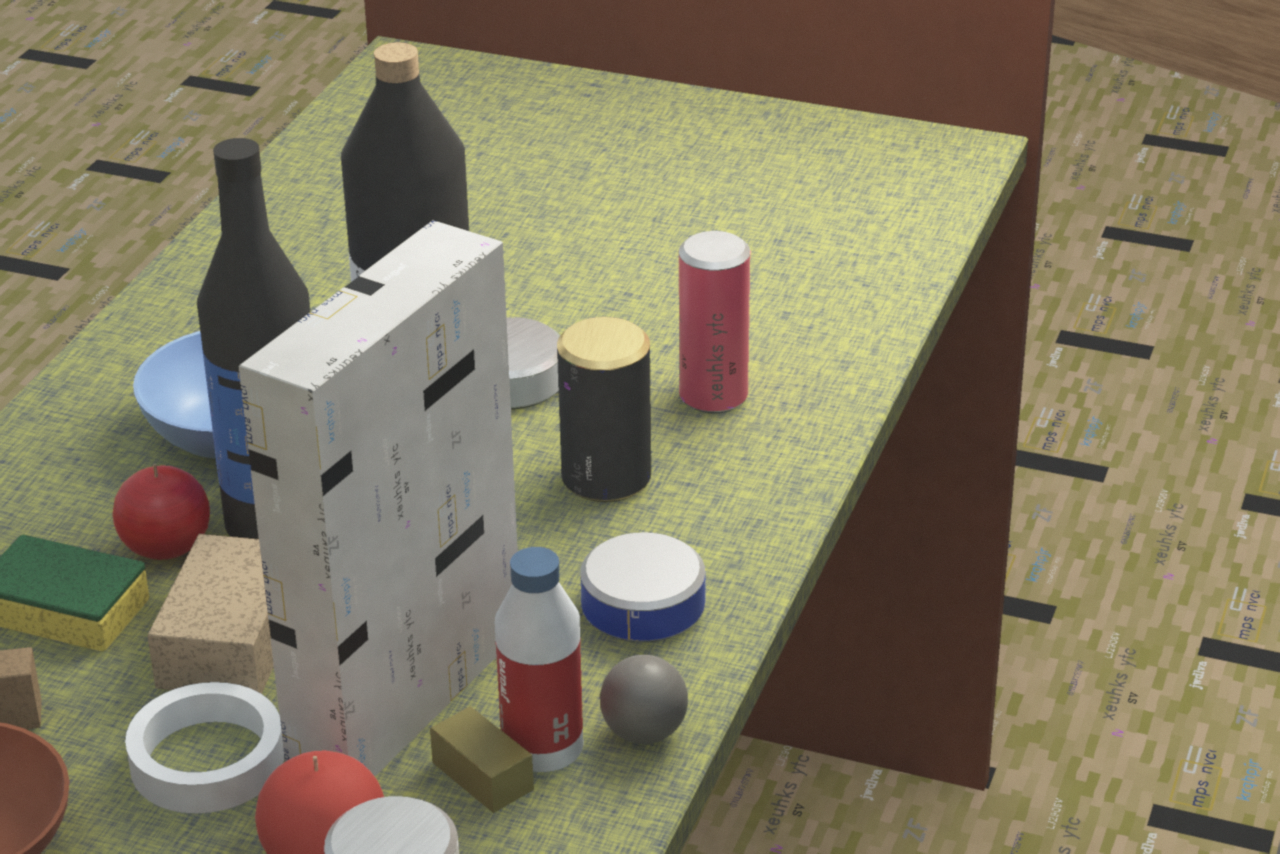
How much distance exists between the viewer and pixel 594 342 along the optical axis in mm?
1847

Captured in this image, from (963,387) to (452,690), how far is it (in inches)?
37.04

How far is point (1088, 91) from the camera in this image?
412.2 cm

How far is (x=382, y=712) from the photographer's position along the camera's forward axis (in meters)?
1.64

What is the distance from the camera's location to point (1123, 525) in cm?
317.6

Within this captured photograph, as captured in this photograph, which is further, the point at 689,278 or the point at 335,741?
the point at 689,278

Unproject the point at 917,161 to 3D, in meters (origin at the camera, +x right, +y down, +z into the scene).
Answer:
(0.246, -0.235, 2.314)

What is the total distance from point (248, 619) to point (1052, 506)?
168.0cm

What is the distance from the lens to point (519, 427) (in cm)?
197.7

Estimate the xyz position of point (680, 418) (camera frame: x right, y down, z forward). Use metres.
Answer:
(0.031, -0.006, 1.984)

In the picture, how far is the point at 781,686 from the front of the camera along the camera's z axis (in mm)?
2808

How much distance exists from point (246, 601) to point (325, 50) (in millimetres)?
2657

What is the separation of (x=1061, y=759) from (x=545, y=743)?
130.2 cm

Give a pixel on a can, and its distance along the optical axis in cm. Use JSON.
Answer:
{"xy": [714, 321], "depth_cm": 193.8}

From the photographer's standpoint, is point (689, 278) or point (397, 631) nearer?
point (397, 631)

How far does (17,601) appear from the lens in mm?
1761

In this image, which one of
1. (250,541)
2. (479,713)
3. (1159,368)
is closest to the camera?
(479,713)

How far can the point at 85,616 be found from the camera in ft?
5.73
